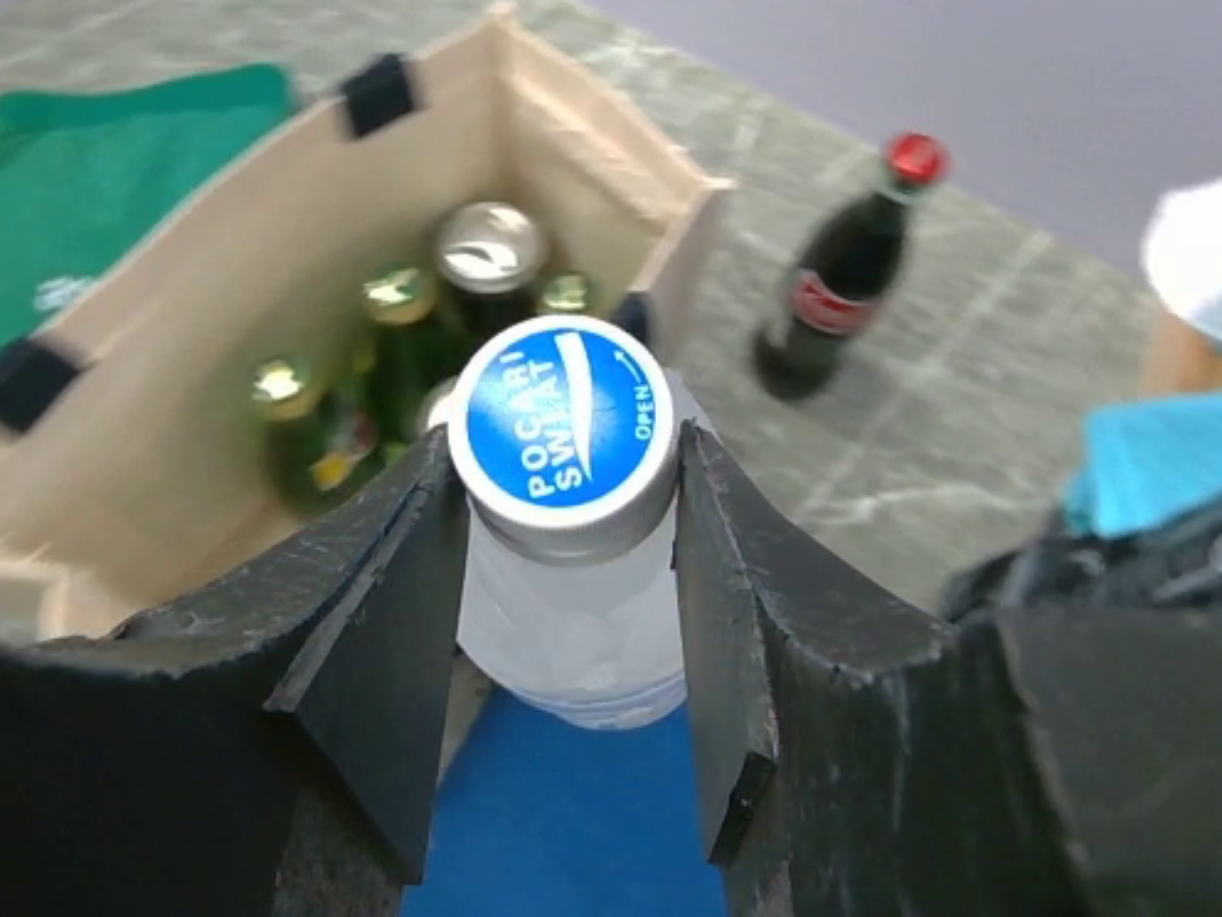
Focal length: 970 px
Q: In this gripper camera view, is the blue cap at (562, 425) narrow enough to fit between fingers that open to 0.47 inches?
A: no
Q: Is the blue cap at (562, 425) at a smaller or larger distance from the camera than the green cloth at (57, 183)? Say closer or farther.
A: closer
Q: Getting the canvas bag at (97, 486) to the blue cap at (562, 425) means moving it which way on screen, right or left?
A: right
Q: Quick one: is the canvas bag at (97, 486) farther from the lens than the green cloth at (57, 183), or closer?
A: closer
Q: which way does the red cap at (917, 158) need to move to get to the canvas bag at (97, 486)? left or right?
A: left
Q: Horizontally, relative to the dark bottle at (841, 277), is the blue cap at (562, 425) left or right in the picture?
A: left
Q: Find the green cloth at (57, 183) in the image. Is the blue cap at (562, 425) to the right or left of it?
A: right
